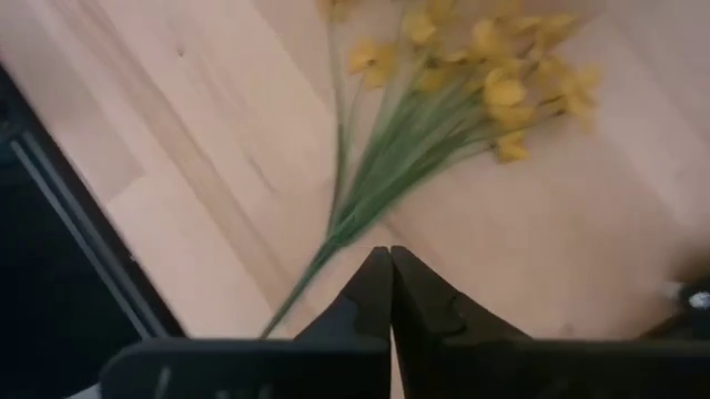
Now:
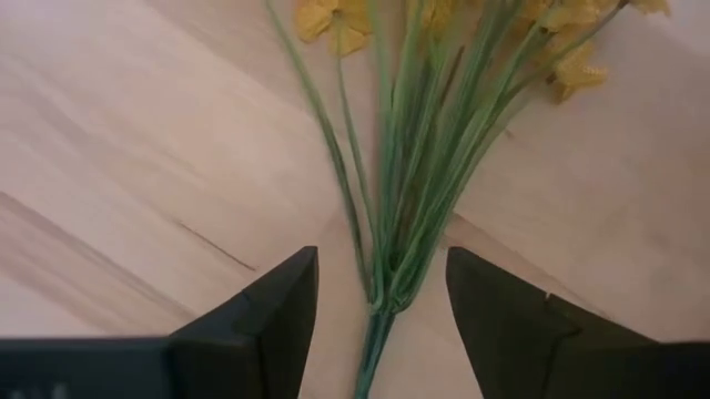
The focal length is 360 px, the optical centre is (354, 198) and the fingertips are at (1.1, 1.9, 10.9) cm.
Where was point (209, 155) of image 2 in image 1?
[274, 125]
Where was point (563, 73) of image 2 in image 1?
[501, 145]
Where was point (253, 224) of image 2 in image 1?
[285, 170]
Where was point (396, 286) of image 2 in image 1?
[341, 230]
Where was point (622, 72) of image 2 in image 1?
[554, 157]
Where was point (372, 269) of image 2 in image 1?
[334, 217]
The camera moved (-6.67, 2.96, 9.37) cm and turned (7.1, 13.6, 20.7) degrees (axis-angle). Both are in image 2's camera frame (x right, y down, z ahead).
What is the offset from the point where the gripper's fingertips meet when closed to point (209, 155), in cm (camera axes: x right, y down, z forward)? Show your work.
In image 1: (274, 125)
Lens distortion: small
With the camera's turn undone = (274, 125) rotated by (-7.1, -13.6, -20.7) degrees = (166, 217)
Disparity in y = 217 − 155 = 62 px
Pixels from centre = 217 − 198 = 19 px
Depth = (focal length × move down − pixels from centre × move ahead) ÷ disparity = (360 × 2.96 − 19 × 9.37) ÷ 62 = (1065.6 − 178.03) ÷ 62 = 887.57 ÷ 62 = 14.3 cm
Right of the camera = (x − centre x) × depth ÷ focal length = (209 − 354) × 14.3 ÷ 360 = -5.8 cm
Down from the camera = (y − centre y) × depth ÷ focal length = (155 − 198) × 14.3 ÷ 360 = -1.7 cm
Offset = (right, down, depth) − fingertips = (-5.8, -1.7, 14.3) − (1.1, 1.9, 10.9) = (-6.9, -3.6, 3.4) cm
Would the fingertips close on that exact spot? no
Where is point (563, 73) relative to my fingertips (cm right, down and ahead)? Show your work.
In image 1: (501, 145)
Lens distortion: small
With the camera's turn undone = (501, 145) rotated by (-7.1, -13.6, -20.7) degrees = (391, 161)
Disparity in x = 391 − 563 = -172 px
Pixels from centre = 391 − 354 = 37 px
Depth = (focal length × move right − pixels from centre × move ahead) ÷ disparity = (360 × (-6.67) − 37 × 9.37) ÷ (-172) = (-2401.2 − 346.69) ÷ (-172) = -2747.89 ÷ (-172) = 16.0 cm
Right of the camera = (x − centre x) × depth ÷ focal length = (563 − 354) × 16.0 ÷ 360 = 9.3 cm
Down from the camera = (y − centre y) × depth ÷ focal length = (73 − 198) × 16.0 ÷ 360 = -5.6 cm
Offset = (right, down, depth) − fingertips = (9.3, -5.6, 16.0) − (1.1, 1.9, 10.9) = (8.2, -7.5, 5.1) cm
Would the fingertips close on that exact spot? no
